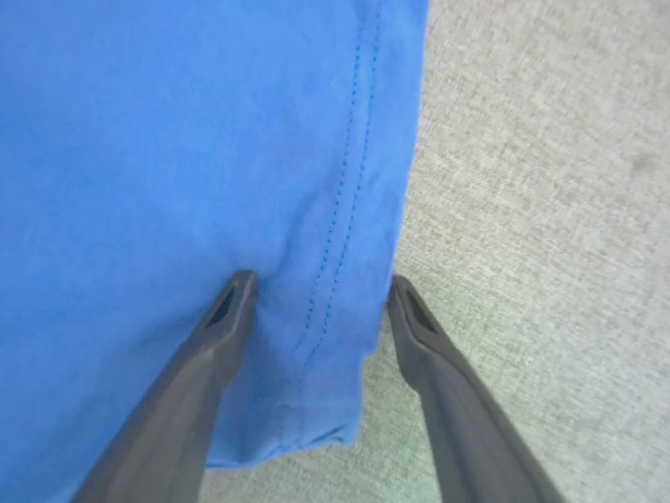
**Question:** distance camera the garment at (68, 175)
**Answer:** 8.8 centimeters.

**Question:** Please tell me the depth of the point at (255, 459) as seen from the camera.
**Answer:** 9.0 centimeters.

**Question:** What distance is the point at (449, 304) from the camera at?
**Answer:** 9.9 centimeters.

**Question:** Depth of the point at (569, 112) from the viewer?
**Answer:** 10.6 centimeters.

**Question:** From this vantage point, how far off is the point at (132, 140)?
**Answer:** 9.1 centimeters.

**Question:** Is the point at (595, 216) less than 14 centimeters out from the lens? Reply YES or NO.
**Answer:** YES.

